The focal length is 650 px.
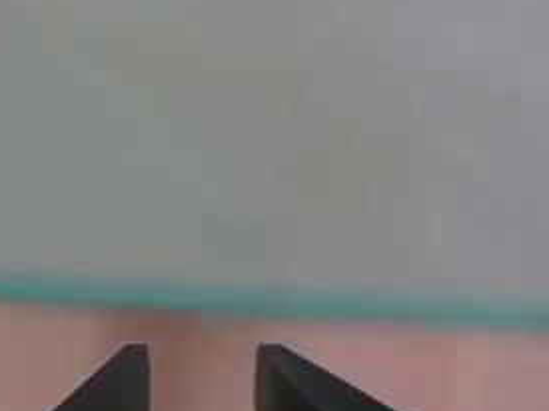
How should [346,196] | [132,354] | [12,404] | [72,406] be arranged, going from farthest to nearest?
1. [346,196]
2. [12,404]
3. [132,354]
4. [72,406]

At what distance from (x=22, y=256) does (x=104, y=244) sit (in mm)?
18

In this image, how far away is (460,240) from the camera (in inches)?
6.66

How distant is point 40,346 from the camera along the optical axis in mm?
136

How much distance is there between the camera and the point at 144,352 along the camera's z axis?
0.309 ft

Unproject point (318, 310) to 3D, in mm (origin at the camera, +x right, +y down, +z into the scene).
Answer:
(10, 25, 158)

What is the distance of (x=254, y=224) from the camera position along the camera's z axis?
0.152 meters

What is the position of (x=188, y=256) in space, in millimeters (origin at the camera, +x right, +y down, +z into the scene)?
(-20, 12, 147)

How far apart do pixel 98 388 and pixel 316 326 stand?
8.5 cm

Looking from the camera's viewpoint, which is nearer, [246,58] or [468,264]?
[246,58]

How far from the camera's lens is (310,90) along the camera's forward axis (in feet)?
0.508

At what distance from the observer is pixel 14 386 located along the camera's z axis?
0.135 m

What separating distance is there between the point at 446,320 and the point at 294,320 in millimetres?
39

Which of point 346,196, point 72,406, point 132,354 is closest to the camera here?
point 72,406

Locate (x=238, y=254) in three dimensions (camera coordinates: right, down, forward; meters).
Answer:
(-0.009, 0.011, 0.151)

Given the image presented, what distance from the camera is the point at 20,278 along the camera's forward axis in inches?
5.30

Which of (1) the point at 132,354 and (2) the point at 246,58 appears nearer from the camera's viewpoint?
(1) the point at 132,354

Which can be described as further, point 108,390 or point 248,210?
point 248,210

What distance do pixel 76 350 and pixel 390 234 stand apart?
79 millimetres

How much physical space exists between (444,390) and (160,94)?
101mm

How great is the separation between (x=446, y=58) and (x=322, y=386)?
102mm

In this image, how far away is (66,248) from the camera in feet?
0.452

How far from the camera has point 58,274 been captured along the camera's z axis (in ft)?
0.451
